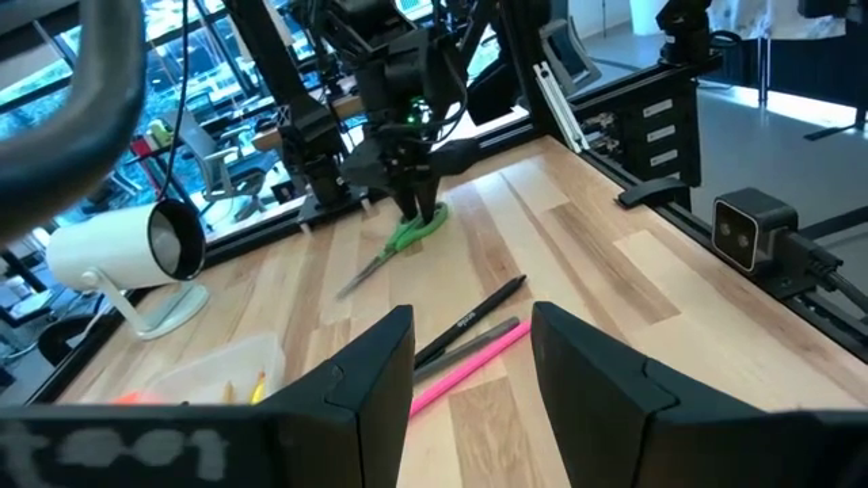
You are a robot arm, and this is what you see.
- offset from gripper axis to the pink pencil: 3.0cm to the right, then 13.7cm down
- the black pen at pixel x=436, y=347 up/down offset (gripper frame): 14.6cm down
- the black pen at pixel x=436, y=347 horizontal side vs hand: Left
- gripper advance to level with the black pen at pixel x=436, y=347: 21.8cm
